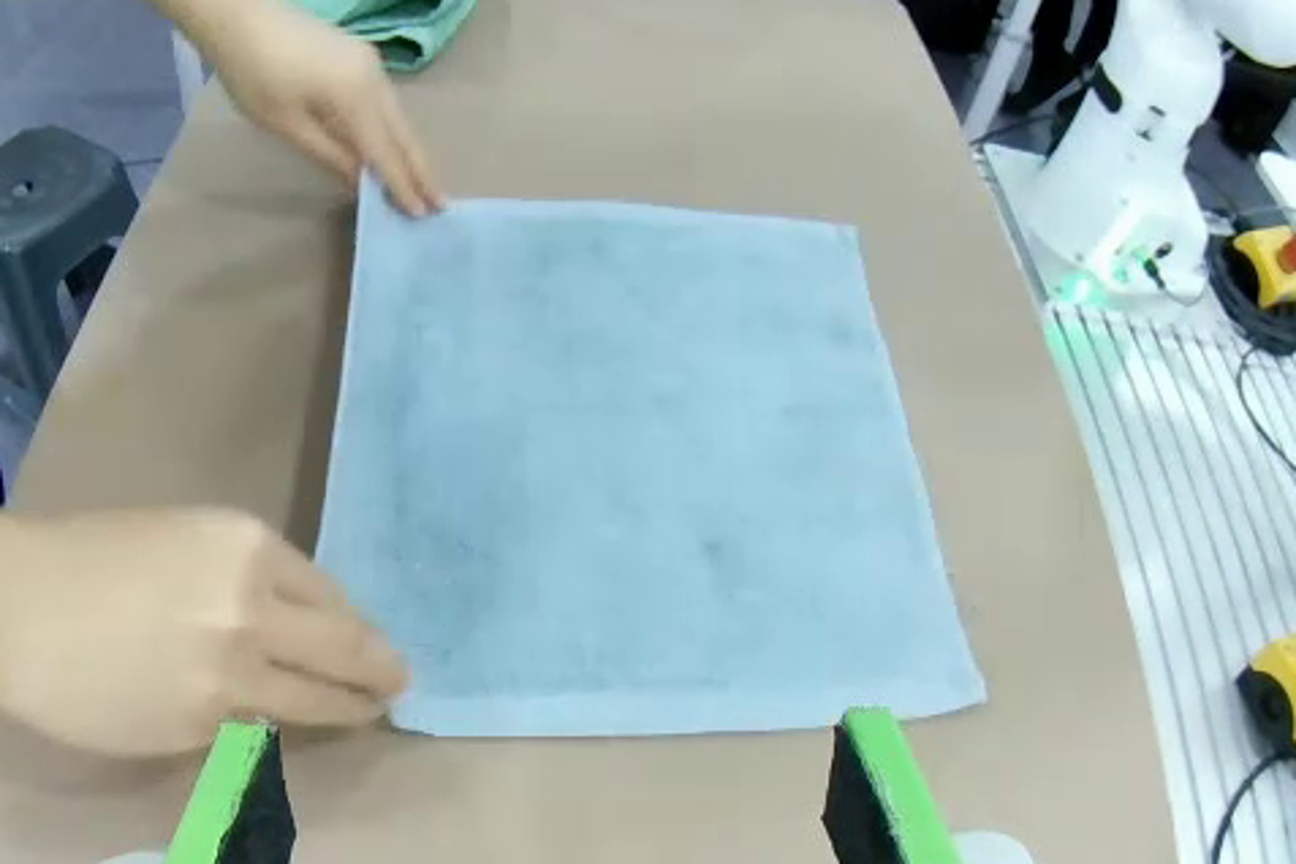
<question>How much is the width of the pale blue rectangular terry-cloth towel near <628, 501>, in centimeters?</question>
<answer>30.9 cm</answer>
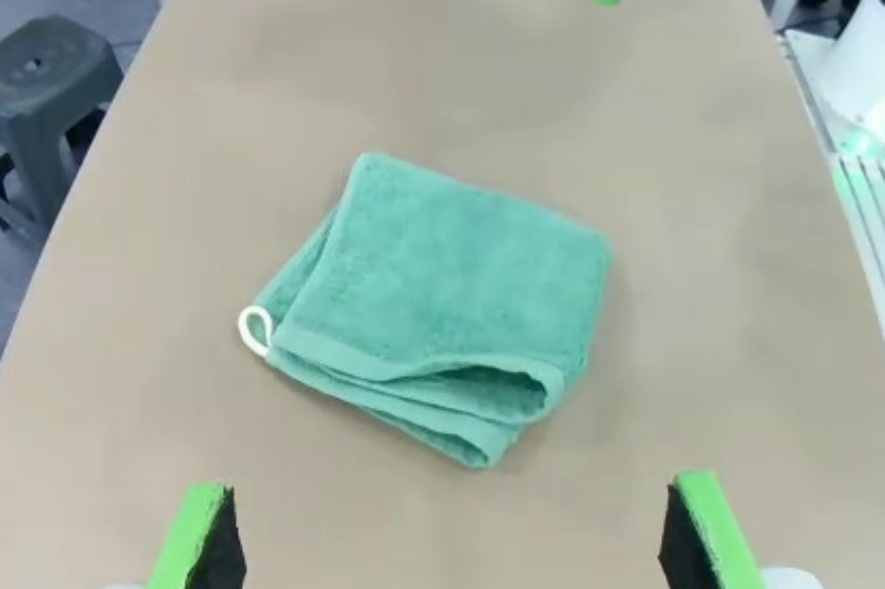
<question>How much is the width of the green towel near <441, 298>, in centimeters?</question>
<answer>19.4 cm</answer>
